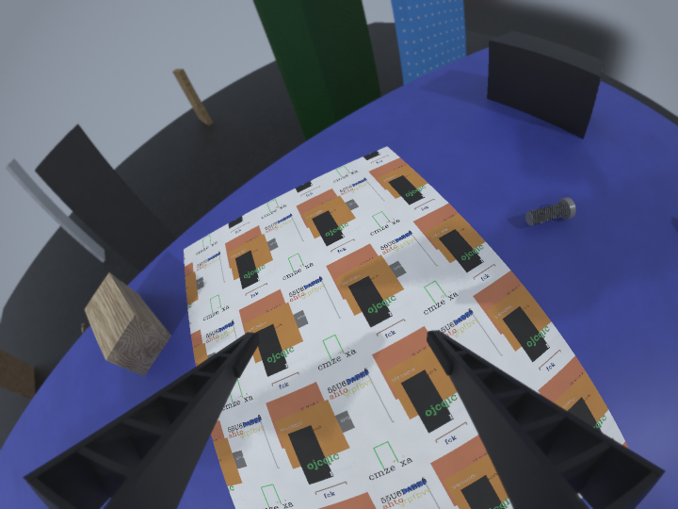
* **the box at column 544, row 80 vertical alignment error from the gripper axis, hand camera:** up by 19.6 cm
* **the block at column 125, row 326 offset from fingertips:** left by 14.5 cm, down by 1.6 cm and forward by 2.5 cm
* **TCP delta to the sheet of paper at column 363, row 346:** right by 1.1 cm, down by 1.9 cm and forward by 2.8 cm
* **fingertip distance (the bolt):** 16.3 cm
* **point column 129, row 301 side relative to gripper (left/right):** left
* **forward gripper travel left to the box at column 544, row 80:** 10.9 cm
